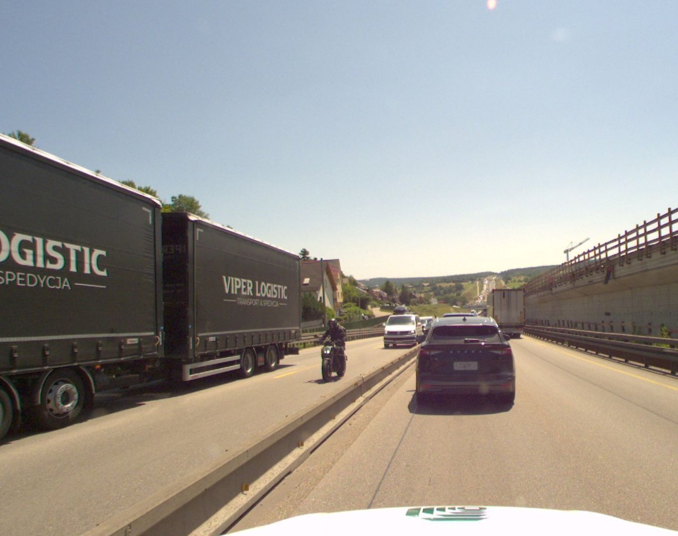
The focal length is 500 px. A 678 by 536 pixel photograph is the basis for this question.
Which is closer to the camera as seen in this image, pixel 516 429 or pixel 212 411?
pixel 516 429

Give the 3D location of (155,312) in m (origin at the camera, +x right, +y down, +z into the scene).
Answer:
(-3.44, 0.92, 10.67)

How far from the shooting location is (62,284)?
27.8ft

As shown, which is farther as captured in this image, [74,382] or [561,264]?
[561,264]

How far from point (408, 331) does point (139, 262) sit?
20018 mm

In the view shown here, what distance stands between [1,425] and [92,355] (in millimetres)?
1788

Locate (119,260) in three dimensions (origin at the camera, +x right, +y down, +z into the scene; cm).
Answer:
(-369, -7, 981)

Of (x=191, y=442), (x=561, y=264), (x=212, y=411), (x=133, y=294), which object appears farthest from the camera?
(x=561, y=264)

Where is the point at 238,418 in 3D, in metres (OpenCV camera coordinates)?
(-1.54, 2.43, 8.35)

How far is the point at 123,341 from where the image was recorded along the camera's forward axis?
960 cm

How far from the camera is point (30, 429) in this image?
7.69m

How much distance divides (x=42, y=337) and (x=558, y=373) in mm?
11289

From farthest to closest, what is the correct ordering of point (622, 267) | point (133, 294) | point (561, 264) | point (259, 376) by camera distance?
point (561, 264) → point (622, 267) → point (259, 376) → point (133, 294)

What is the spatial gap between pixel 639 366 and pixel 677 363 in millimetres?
1097

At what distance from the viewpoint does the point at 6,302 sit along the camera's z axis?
765 cm

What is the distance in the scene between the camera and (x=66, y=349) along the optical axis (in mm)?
8378

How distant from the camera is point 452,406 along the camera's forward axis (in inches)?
328

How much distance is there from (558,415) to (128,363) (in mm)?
8564

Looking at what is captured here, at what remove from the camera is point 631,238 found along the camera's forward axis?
22.6m

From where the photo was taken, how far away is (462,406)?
8.40 m

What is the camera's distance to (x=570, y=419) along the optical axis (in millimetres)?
6709

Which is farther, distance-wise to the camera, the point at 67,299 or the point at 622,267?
the point at 622,267

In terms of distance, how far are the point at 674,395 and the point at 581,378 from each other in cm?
311
